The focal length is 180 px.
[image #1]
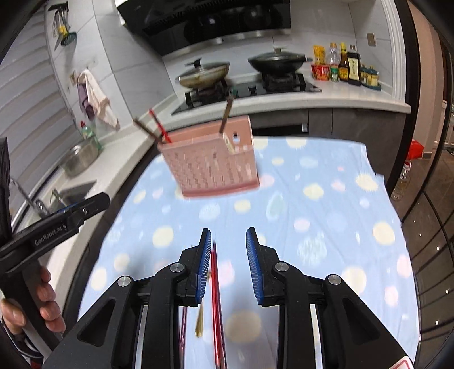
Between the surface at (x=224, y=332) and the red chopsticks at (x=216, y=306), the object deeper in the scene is the red chopsticks at (x=216, y=306).
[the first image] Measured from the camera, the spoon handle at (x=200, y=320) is 21.1 cm away.
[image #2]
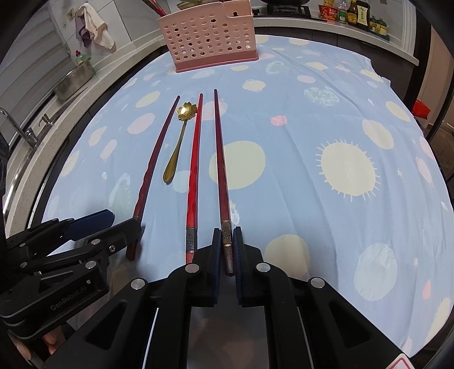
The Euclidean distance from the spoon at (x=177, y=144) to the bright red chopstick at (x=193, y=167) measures 4.4 cm.
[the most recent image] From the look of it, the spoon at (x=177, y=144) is 18.5 cm from the camera.
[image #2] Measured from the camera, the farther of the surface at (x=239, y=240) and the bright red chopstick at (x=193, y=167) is the bright red chopstick at (x=193, y=167).
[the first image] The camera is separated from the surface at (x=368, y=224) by 25.0 cm.
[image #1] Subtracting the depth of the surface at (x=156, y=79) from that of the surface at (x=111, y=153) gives -24.7 cm.
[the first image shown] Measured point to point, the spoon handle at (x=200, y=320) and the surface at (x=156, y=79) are 125.1 cm apart.
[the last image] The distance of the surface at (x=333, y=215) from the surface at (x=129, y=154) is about 23.2 cm.
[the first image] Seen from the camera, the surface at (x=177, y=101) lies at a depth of 107.2 cm.
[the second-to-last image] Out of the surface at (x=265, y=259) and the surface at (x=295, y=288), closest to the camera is the surface at (x=295, y=288).
